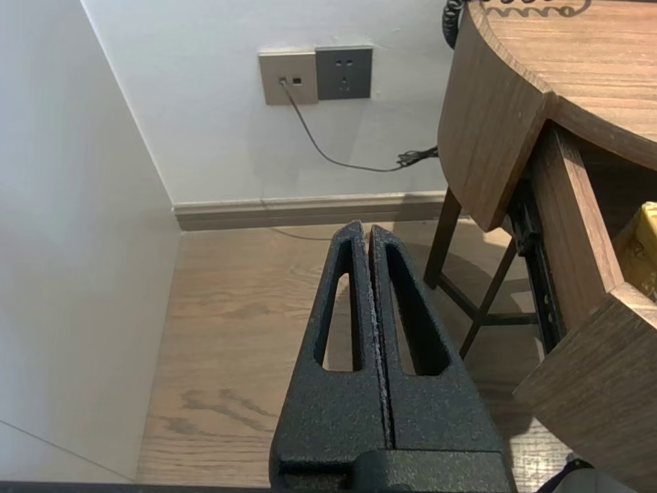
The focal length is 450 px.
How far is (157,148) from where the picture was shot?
0.761m

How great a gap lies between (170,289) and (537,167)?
68.6cm

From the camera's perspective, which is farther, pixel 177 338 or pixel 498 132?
pixel 177 338

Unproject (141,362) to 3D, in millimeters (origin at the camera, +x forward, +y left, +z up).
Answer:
(693, 299, -185)

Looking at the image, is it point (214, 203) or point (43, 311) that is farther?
point (214, 203)

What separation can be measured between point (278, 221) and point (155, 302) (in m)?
0.290

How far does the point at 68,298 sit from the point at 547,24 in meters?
0.564

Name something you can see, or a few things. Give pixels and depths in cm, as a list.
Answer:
- open drawer [582, 273]: 27.2 cm

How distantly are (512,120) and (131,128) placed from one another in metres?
0.589

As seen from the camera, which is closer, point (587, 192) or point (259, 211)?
point (587, 192)

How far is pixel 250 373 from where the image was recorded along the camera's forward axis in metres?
0.729

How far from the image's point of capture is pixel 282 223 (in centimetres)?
91.7

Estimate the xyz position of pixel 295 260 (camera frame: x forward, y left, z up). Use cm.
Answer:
(87.3, 6.7, -2.8)

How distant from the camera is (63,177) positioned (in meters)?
0.514

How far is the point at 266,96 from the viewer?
0.687m

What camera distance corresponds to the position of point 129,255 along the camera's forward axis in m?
0.674

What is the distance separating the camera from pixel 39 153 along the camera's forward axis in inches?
18.66

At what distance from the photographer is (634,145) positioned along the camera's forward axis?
272mm
